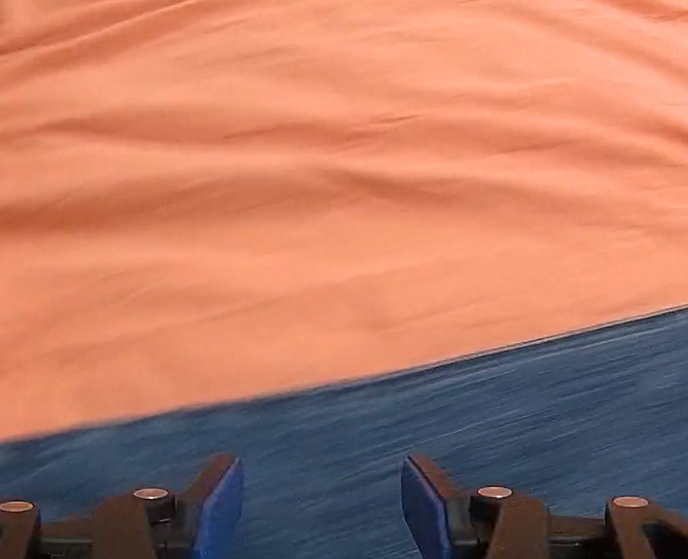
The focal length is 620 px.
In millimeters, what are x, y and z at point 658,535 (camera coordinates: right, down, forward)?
(51, 40, 83)

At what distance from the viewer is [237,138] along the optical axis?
380 mm

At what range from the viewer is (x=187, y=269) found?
30.5cm

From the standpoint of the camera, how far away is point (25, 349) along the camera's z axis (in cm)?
27.1

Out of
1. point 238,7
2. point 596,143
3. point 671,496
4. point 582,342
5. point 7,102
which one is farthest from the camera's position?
point 238,7

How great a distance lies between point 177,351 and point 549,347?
0.168 meters

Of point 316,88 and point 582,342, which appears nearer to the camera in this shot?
point 582,342

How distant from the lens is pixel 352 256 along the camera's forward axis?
0.310m

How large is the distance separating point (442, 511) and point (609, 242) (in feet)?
0.846

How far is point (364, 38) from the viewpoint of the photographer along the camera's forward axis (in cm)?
48.0

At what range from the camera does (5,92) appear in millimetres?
454

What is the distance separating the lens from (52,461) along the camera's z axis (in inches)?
8.14

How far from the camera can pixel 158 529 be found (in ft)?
0.302

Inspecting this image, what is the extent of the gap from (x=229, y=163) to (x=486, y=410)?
0.660ft

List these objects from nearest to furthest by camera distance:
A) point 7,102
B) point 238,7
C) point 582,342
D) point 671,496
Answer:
point 671,496 < point 582,342 < point 7,102 < point 238,7

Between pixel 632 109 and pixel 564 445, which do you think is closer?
pixel 564 445

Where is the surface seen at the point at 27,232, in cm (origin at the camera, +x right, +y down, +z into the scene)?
(-18.2, -2.9, 32.2)

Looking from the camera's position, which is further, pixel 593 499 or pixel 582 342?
pixel 582 342

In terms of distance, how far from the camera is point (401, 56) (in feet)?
1.501

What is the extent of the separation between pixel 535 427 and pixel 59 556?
198mm

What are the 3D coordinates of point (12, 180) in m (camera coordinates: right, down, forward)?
(-0.207, -0.065, 0.346)

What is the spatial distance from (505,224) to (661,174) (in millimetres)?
126

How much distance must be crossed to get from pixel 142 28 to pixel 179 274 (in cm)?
31.5
